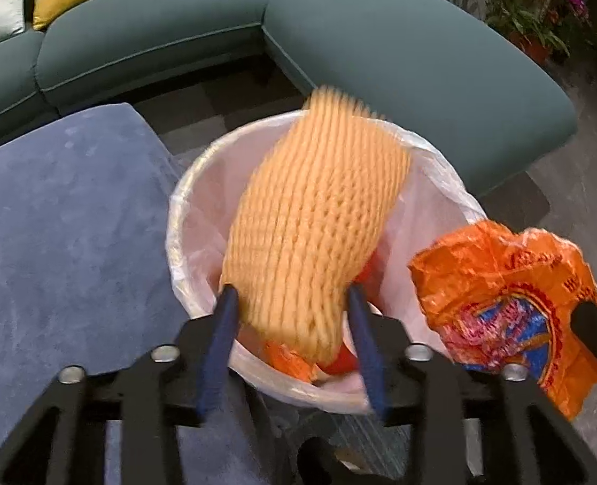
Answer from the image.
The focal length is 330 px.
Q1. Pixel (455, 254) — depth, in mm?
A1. 155 mm

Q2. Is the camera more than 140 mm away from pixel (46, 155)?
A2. Yep

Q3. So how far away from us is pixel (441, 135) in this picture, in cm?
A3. 51.4 cm

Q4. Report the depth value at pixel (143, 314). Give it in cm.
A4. 26.9 cm

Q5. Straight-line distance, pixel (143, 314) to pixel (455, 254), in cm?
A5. 25.3 cm

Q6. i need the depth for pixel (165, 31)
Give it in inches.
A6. 27.3 in

